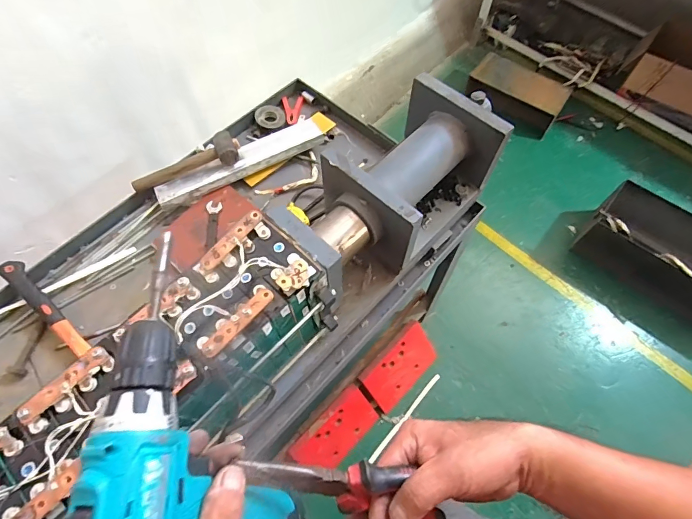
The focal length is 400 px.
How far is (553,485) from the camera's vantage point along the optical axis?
1.067ft

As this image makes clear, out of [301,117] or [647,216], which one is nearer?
[301,117]

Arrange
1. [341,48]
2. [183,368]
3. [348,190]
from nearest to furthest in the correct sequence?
[183,368], [348,190], [341,48]

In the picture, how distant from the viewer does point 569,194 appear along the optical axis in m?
1.737

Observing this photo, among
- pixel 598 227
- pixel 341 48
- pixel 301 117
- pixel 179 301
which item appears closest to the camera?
pixel 179 301

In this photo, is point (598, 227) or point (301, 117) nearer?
point (301, 117)

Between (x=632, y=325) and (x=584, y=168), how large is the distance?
68.5 cm

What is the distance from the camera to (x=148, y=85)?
124.6 centimetres

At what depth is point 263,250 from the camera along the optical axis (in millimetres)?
562

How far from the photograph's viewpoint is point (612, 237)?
1486 millimetres

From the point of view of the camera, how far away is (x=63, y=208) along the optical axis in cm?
131.8

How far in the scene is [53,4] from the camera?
38.35 inches

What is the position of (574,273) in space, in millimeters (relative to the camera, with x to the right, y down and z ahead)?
(927, 59, 1640)

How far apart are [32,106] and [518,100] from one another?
179.0cm

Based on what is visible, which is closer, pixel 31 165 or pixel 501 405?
pixel 31 165

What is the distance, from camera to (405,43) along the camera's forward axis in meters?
1.878

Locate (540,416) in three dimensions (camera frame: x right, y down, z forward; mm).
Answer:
(702, 569, 1460)

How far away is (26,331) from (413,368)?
1.079 metres

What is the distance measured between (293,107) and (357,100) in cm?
91.2

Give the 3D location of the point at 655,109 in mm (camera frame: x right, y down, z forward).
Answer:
(1394, -676, 1821)

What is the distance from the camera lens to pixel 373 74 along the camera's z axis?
1.866 m

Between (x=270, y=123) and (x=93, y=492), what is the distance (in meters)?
0.935

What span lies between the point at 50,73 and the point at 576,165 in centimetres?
192.7
